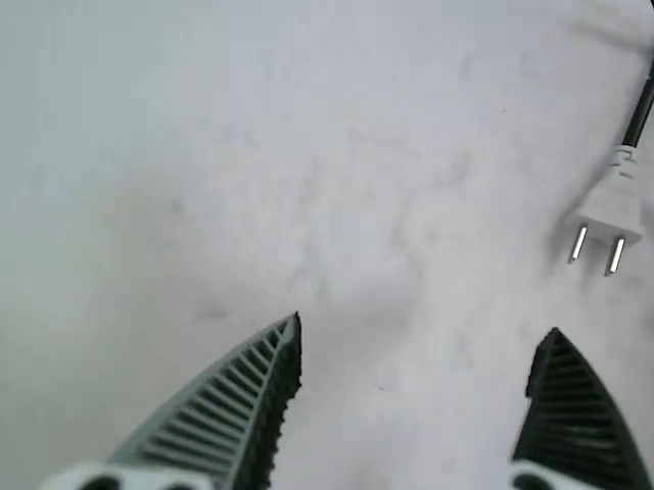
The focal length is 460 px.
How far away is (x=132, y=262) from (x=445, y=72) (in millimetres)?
141

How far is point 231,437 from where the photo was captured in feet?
0.29

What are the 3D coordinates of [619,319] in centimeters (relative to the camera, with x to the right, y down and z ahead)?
(9.7, 2.6, 14.9)

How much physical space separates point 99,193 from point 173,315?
62 millimetres

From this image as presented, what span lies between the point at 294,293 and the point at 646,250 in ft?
0.39

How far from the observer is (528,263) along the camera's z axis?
157 mm

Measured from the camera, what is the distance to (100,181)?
7.54 inches

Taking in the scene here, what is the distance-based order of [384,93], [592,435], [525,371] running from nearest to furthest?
1. [592,435]
2. [525,371]
3. [384,93]

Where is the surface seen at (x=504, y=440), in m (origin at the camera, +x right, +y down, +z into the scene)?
(0.059, 0.063, 0.146)

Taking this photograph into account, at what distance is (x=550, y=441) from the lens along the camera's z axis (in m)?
0.08

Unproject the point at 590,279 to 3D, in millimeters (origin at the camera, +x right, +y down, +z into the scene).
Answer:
(90, 13, 153)

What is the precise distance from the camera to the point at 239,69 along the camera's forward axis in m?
0.20

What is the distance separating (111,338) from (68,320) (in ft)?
0.07

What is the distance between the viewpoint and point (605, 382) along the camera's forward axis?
0.476ft

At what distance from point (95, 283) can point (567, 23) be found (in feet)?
0.67

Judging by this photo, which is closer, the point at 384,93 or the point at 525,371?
the point at 525,371

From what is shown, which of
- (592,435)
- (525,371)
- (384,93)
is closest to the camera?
(592,435)

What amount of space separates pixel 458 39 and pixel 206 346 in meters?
0.15

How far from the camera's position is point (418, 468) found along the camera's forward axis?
147 mm

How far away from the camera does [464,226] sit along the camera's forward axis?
0.537 ft

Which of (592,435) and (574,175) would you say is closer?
(592,435)

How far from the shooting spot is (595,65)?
0.17m

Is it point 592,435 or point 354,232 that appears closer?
point 592,435
